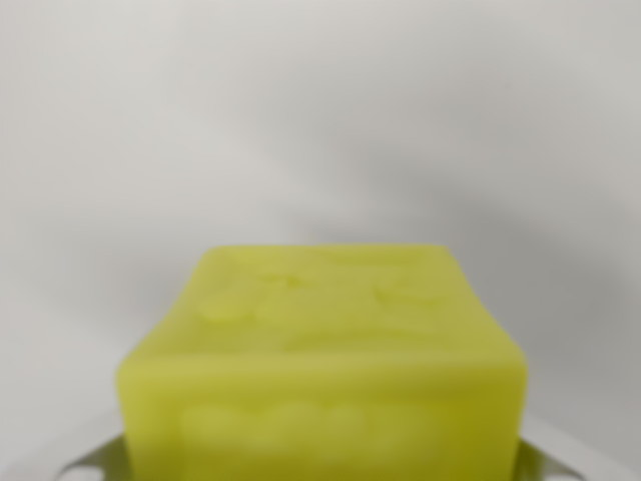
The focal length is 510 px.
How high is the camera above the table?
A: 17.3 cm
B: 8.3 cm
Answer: A
